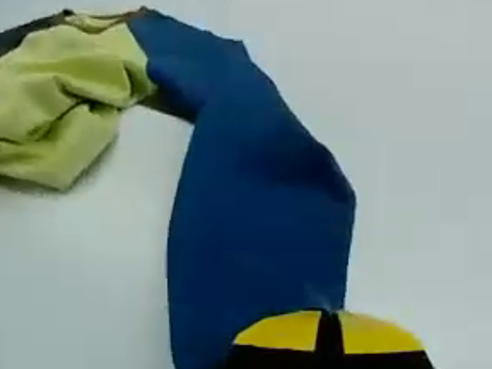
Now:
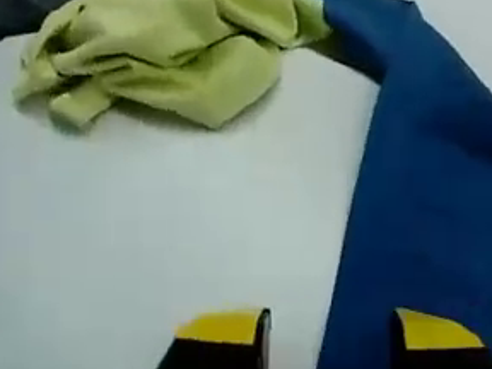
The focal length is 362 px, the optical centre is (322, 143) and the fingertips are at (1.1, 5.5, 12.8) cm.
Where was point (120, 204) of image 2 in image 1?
[4, 263]
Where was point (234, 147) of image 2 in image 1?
[79, 205]
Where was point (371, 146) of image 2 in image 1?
[183, 186]
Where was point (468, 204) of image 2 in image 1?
[279, 223]
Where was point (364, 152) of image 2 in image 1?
[177, 194]
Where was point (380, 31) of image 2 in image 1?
[198, 79]
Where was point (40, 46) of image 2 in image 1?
out of view
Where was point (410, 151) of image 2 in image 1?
[219, 184]
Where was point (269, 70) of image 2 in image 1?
[106, 132]
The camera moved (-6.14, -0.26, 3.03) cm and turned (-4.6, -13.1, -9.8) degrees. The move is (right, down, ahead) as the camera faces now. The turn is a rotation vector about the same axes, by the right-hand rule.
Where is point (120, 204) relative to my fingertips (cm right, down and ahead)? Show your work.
Same point in image 1: (4, 263)
Lens distortion: too large to triangulate
Depth by eye ≈ 16.3 cm
Right of the camera ≈ -10.4 cm
Down from the camera ≈ 3.1 cm
Offset = (right, down, depth) − fingertips = (-10.4, 3.1, 16.3) − (1.1, 5.5, 12.8) = (-11.5, -2.4, 3.5) cm
Would closing now pinch that exact spot? no
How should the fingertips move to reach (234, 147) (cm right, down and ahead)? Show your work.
Same point in image 1: (79, 205)
Lens distortion: too large to triangulate
Depth by eye ≈ 19.2 cm
Right of the camera = (x − centre x) × depth ÷ focal length = (234 − 322) × 19.2 ÷ 362 = -4.7 cm
Down from the camera = (y − centre y) × depth ÷ focal length = (147 − 143) × 19.2 ÷ 362 = 0.2 cm
Offset = (right, down, depth) − fingertips = (-4.7, 0.2, 19.2) − (1.1, 5.5, 12.8) = (-5.8, -5.3, 6.4) cm
Would closing now pinch that exact spot? no
